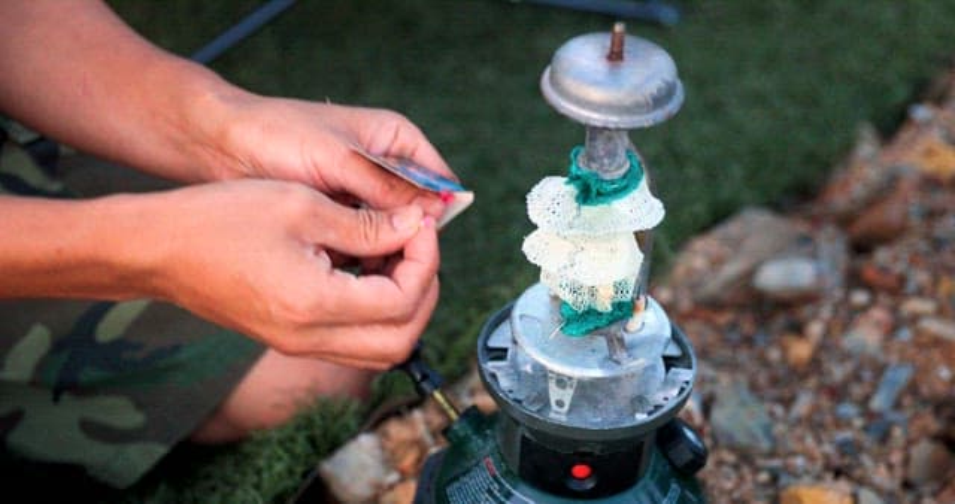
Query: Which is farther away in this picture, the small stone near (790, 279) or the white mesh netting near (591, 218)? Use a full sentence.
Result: Given the small stone near (790, 279) and the white mesh netting near (591, 218), the farther one from the lens is the small stone.
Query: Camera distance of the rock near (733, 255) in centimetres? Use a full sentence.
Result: The rock near (733, 255) has a depth from the camera of 142 centimetres.
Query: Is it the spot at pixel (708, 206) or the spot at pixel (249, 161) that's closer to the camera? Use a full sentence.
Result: Of the two, the spot at pixel (708, 206) and the spot at pixel (249, 161), the one nearest the camera is the spot at pixel (249, 161).
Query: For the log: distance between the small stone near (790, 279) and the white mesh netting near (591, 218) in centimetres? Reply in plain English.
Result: Straight-line distance, the small stone near (790, 279) to the white mesh netting near (591, 218): 53 centimetres.
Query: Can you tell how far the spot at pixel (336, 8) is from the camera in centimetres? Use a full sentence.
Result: In camera coordinates, the spot at pixel (336, 8) has a depth of 181 centimetres.
